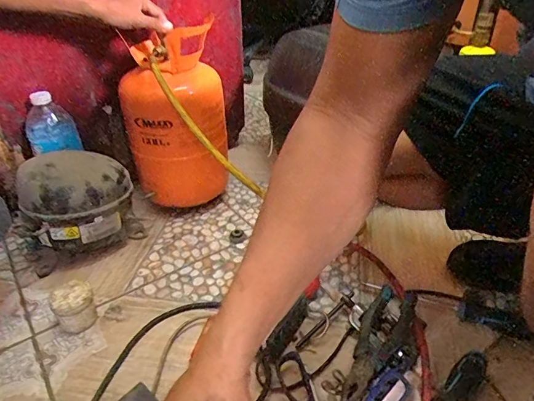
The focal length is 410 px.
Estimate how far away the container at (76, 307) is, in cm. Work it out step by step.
Edges: (64, 284), (87, 329)
Real size ≈ 7.5 cm
Size in the image = √((87 − 64)² + (329 − 284)²) = 51 px
Distance from the camera = focal length × real size / size in the image = 410 × 7.5 / 51 = 60.3 cm
